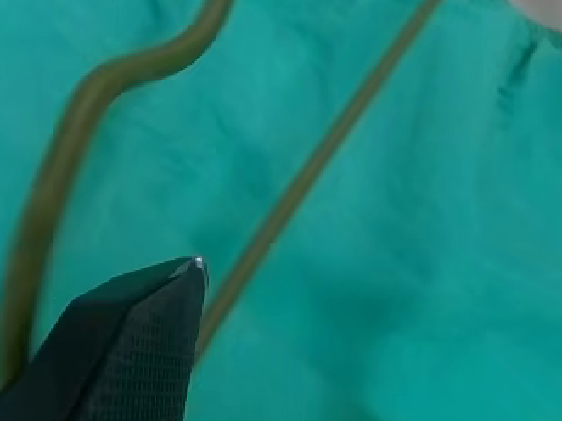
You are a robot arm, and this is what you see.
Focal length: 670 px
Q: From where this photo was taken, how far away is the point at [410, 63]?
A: The depth is 0.25 m.
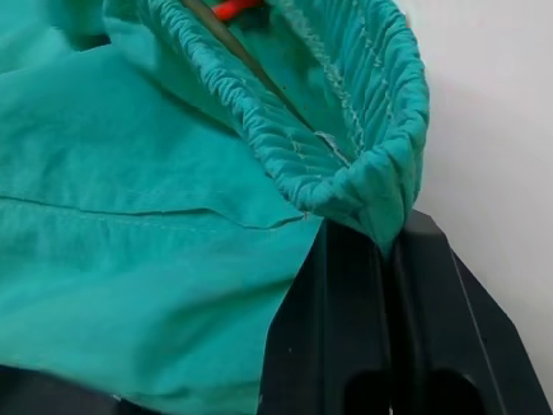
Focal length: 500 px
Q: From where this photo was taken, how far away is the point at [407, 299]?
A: The depth is 0.07 m.
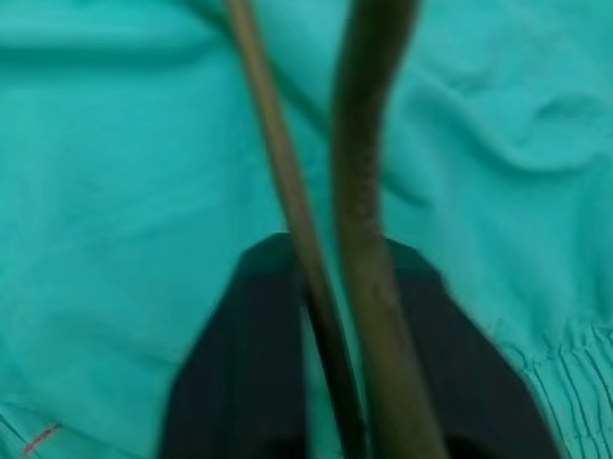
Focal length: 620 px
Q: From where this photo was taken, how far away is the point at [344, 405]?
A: The depth is 0.08 m.
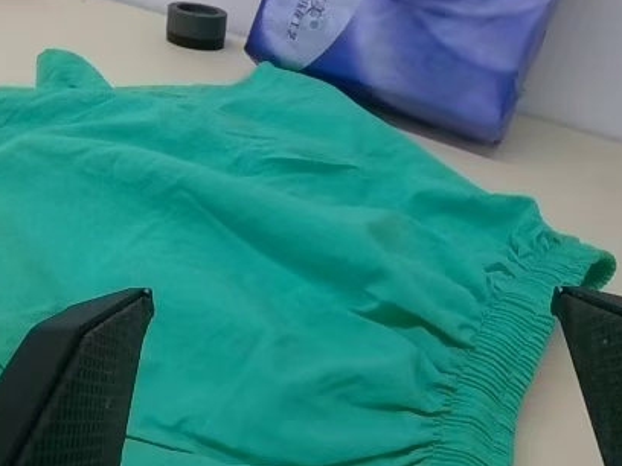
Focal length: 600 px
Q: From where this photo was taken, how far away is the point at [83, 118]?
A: The depth is 0.37 m.
